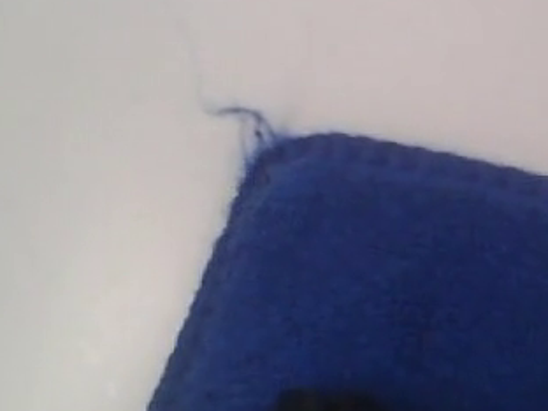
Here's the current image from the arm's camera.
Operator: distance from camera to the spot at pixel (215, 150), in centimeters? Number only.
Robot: 13.3
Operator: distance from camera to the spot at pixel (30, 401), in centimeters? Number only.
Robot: 13.1
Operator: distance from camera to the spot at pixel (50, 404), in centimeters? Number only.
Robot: 13.0
